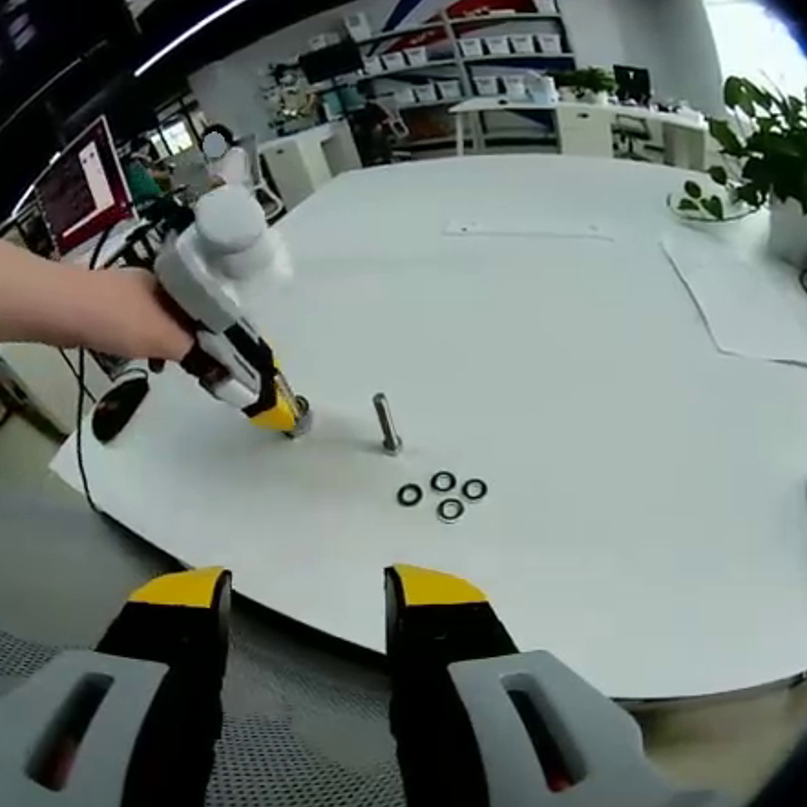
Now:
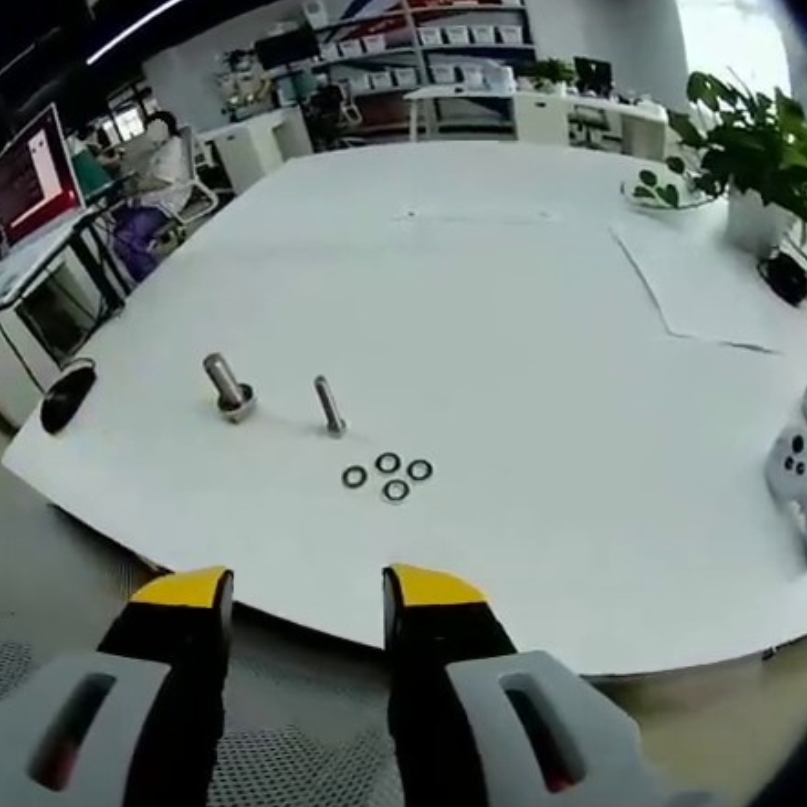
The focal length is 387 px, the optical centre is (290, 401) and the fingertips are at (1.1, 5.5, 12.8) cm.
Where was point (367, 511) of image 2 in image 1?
[420, 530]
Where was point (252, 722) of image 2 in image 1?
[274, 727]
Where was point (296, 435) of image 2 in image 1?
[352, 451]
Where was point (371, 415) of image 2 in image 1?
[428, 433]
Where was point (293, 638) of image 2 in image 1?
[319, 646]
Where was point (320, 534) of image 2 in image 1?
[371, 551]
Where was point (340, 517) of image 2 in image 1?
[392, 536]
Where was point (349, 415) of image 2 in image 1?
[404, 432]
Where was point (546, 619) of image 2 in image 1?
[583, 642]
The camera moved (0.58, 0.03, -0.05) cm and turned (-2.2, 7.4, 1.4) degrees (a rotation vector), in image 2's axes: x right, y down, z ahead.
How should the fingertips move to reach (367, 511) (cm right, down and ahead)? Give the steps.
Same point in image 1: (420, 530)
Lens distortion: small
With the camera's turn undone = (420, 530) rotated by (2.2, -7.4, -1.4) degrees = (368, 507)
Shift in y = 507 - 511 = -4 px, too small to triangulate
Depth by eye ≈ 26.1 cm
Right of the camera ≈ 5.4 cm
Down from the camera ≈ 7.8 cm
Offset = (right, down, depth) - fingertips = (5.4, 7.8, 26.1) - (1.1, 5.5, 12.8) = (4.3, 2.3, 13.3) cm
Between the fingers? no
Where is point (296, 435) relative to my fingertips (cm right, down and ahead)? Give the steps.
Same point in image 1: (352, 451)
Lens distortion: small
With the camera's turn undone = (352, 451) rotated by (2.2, -7.4, -1.4) degrees = (302, 435)
Shift in x = 302 - 296 = 6 px, too small to triangulate
Depth by eye ≈ 32.8 cm
Right of the camera = (x - centre x) · depth / focal length = (296 - 290) · 32.8 / 387 = 0.5 cm
Down from the camera = (y - centre y) · depth / focal length = (435 - 401) · 32.8 / 387 = 2.9 cm
Offset = (right, down, depth) - fingertips = (0.5, 2.9, 32.8) - (1.1, 5.5, 12.8) = (-0.6, -2.6, 20.0) cm
Between the fingers? no
